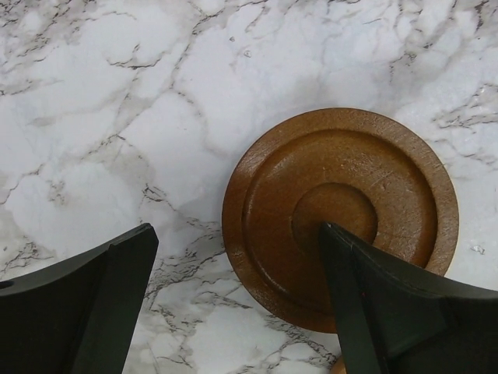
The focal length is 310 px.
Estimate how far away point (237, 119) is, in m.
0.157
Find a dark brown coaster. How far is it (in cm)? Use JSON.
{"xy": [350, 167], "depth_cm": 14.4}
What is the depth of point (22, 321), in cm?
6.3
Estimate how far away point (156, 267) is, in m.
0.175
